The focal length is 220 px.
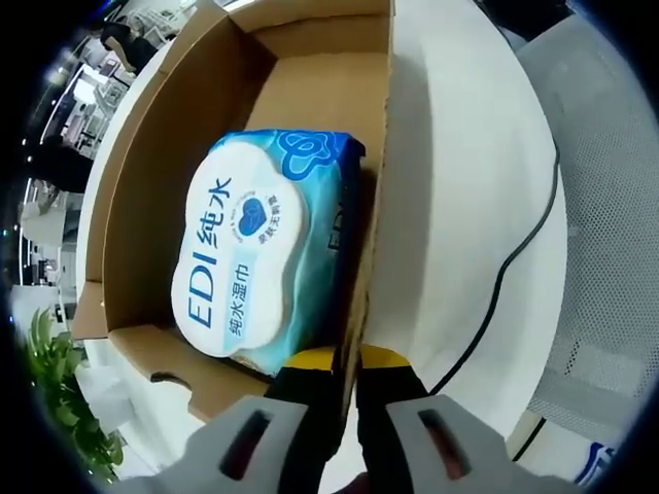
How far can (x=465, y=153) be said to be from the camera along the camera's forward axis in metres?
0.130

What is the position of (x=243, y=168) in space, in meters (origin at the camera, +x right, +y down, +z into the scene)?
(-0.045, -0.038, 0.087)

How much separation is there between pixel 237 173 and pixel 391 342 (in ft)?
0.432

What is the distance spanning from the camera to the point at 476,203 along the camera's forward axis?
127 millimetres

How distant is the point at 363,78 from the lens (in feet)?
0.479

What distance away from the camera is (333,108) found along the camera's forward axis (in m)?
0.147

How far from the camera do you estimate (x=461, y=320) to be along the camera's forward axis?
0.404 ft

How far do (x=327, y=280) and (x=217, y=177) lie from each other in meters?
0.074

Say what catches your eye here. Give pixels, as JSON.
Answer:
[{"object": "open shoe box", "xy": [154, 185]}]

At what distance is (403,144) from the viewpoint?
0.454ft

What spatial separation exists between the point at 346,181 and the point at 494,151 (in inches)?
5.01

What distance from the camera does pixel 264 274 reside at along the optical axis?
83 millimetres

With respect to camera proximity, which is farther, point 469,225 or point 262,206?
point 469,225

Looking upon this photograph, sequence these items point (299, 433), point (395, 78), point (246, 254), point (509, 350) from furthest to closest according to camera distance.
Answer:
point (395, 78), point (509, 350), point (246, 254), point (299, 433)

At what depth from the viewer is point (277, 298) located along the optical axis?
0.082 m

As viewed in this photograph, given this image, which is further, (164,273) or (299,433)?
(164,273)

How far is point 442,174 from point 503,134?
0.079 metres

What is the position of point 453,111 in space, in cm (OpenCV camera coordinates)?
(9.0, -11.2, 13.3)
